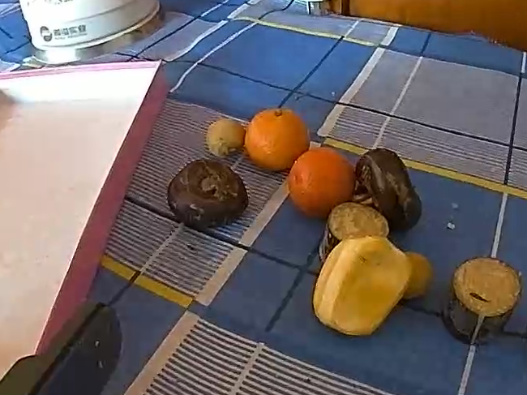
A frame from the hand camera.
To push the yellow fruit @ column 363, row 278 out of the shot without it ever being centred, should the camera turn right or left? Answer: Left
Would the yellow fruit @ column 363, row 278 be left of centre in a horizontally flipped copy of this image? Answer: Yes
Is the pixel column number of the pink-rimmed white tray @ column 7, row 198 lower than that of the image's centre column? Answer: Yes
